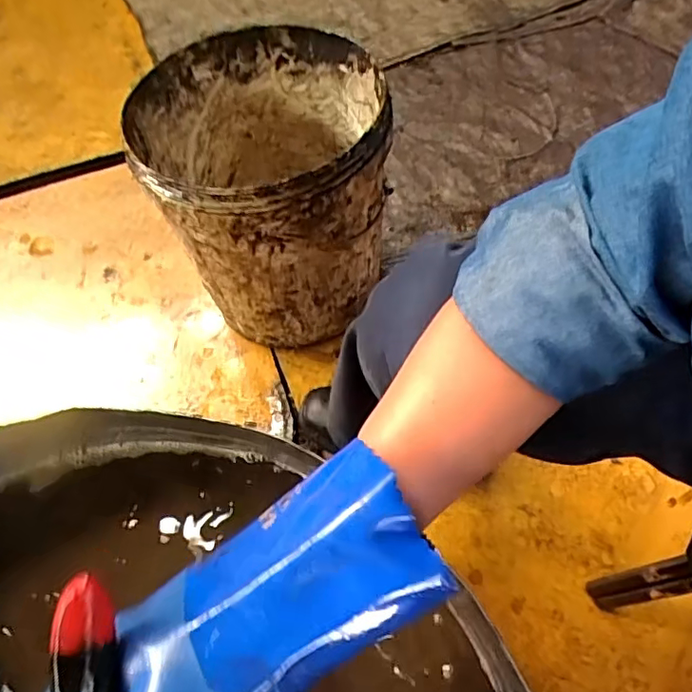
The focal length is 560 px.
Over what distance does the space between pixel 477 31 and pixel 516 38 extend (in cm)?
6.7

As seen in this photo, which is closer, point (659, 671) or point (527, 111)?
point (659, 671)

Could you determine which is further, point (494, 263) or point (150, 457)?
point (150, 457)

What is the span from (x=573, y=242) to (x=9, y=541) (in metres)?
0.468

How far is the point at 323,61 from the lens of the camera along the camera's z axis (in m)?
0.699

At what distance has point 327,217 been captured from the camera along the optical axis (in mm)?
636

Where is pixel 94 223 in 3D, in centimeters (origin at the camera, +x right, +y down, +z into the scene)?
(-42.0, -20.4, 94.3)

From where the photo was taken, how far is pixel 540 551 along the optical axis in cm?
71.3

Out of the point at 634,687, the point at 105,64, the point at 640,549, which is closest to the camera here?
the point at 634,687

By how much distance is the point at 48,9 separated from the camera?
1.232 meters

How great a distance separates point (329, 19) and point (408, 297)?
0.892 meters

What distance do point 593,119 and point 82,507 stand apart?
928mm

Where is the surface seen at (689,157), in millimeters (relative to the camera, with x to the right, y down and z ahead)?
(128, -71, 211)

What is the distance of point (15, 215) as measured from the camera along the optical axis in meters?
0.958

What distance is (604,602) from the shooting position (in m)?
0.677

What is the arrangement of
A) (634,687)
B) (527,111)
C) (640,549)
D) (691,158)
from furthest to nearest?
(527,111) > (640,549) > (634,687) > (691,158)

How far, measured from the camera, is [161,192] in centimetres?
60.1

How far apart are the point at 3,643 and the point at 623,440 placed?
479 millimetres

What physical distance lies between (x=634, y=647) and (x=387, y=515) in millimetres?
584

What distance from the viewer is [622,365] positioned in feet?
0.950

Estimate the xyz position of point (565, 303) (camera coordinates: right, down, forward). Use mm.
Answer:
(107, -21, 275)

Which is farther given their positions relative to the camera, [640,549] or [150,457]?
[640,549]

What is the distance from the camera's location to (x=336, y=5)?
1.006 meters
